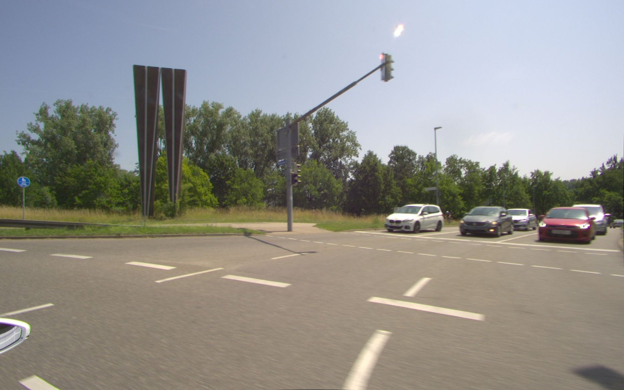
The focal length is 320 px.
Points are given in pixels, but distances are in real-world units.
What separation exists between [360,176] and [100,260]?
190ft

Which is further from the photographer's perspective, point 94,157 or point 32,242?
point 94,157

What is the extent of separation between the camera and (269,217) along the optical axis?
25330 millimetres

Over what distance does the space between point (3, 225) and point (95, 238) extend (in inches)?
252

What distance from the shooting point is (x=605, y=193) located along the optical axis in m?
74.3

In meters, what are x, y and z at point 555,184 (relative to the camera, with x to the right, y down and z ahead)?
(58.66, -3.80, 76.94)

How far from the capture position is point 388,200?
2445 inches

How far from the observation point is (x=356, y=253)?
9.36m

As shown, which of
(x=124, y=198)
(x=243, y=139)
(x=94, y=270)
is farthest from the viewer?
(x=243, y=139)

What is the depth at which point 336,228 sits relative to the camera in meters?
17.2

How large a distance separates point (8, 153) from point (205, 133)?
35.7 meters

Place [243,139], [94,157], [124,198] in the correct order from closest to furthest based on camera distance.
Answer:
1. [124,198]
2. [94,157]
3. [243,139]

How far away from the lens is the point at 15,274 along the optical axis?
631cm

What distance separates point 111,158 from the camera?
253 feet

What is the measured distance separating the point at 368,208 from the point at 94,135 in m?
58.4

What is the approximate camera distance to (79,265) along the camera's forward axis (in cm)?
721

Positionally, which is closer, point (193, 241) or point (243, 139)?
point (193, 241)

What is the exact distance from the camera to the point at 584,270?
23.4 ft

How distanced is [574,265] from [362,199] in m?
57.4

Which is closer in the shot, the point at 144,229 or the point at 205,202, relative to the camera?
the point at 144,229

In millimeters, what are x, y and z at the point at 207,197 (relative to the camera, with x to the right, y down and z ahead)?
(-18710, -625, 57061)

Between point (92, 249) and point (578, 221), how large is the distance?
17.6 m

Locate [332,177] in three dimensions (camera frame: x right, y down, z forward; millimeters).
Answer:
(3864, -4385, 61105)
